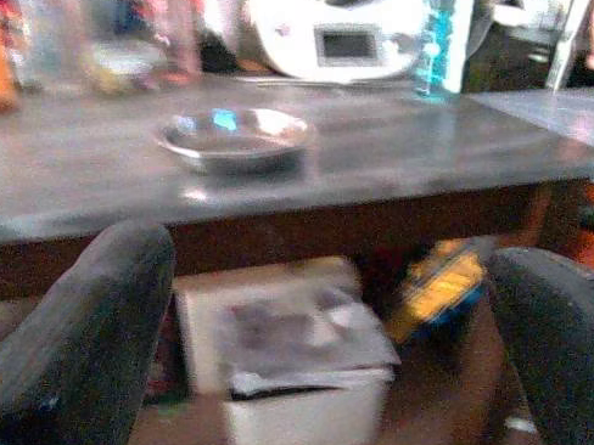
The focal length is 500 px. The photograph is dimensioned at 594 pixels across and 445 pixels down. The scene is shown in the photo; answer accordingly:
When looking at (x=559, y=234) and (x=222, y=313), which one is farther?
(x=222, y=313)

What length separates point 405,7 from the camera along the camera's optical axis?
0.843 m

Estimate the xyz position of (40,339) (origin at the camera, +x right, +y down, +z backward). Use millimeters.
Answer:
(-33, 15, -63)

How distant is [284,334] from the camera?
922 millimetres

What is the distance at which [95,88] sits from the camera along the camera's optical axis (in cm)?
74.5

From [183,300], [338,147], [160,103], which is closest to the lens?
[338,147]

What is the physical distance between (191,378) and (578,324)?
109.9cm

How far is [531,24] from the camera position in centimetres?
89.2

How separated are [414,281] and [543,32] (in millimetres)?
511

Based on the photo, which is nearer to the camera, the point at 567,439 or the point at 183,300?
the point at 567,439

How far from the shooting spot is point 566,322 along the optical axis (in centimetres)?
7.6

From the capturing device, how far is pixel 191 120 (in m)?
0.519

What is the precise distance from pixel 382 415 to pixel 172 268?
1.079m

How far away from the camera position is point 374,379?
890mm

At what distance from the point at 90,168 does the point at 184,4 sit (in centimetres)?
47.0

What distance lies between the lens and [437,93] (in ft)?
2.377

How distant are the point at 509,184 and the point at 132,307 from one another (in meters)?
0.486

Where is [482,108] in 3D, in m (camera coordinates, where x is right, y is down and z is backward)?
(0.264, -0.162, -0.698)

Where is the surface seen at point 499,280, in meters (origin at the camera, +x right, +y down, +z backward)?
(0.040, 0.012, -0.098)

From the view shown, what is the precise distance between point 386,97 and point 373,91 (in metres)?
0.038

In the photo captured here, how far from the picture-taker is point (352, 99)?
0.746 metres

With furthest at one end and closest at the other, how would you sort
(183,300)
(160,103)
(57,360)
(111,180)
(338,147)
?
(183,300), (160,103), (338,147), (111,180), (57,360)

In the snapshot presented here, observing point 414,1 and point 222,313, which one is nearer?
point 414,1
